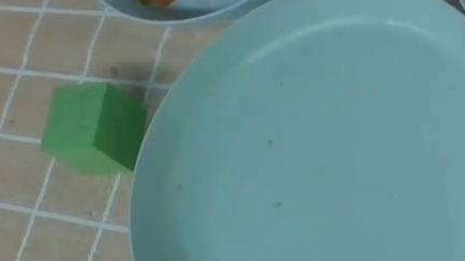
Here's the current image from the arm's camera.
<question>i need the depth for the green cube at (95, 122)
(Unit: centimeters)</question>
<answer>47.3 cm</answer>
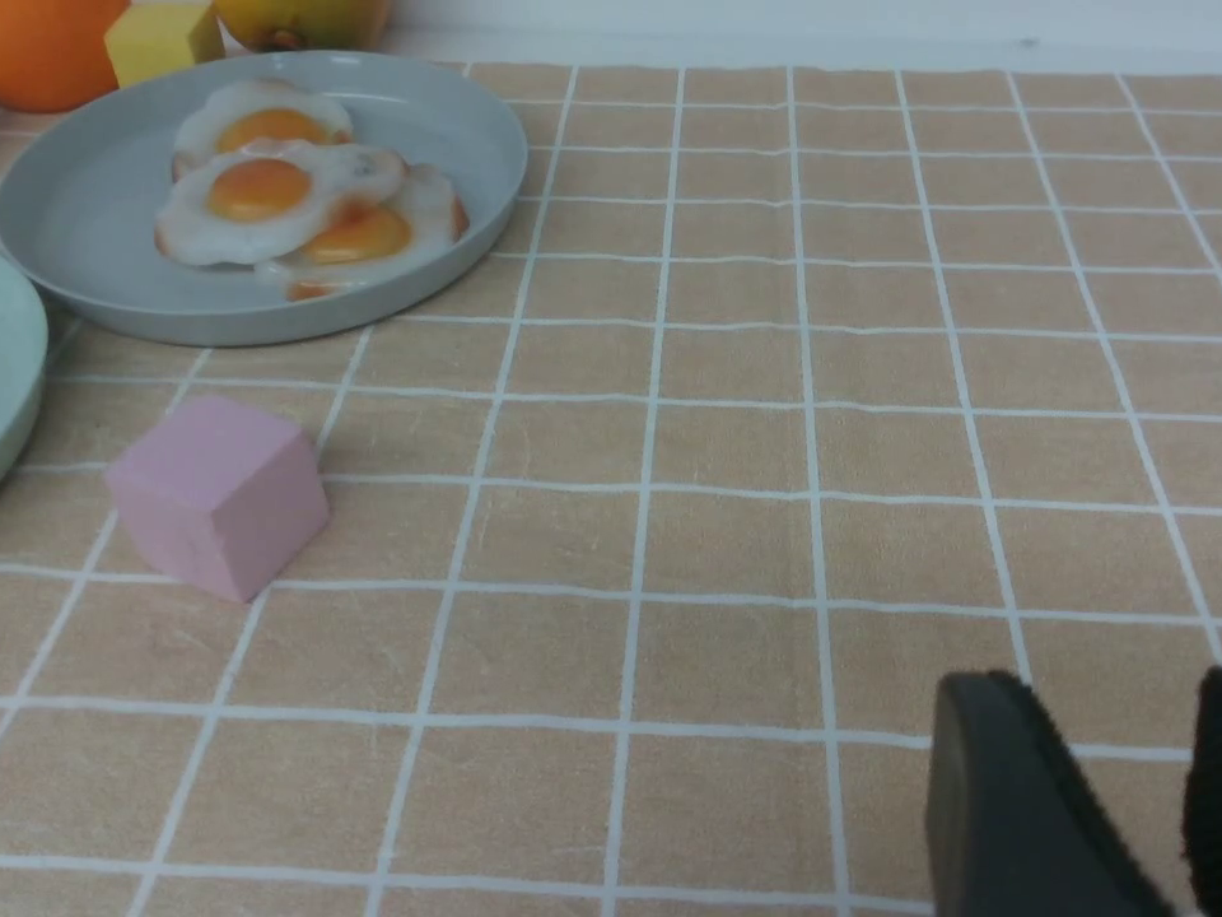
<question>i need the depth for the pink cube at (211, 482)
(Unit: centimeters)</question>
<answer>27.9 cm</answer>
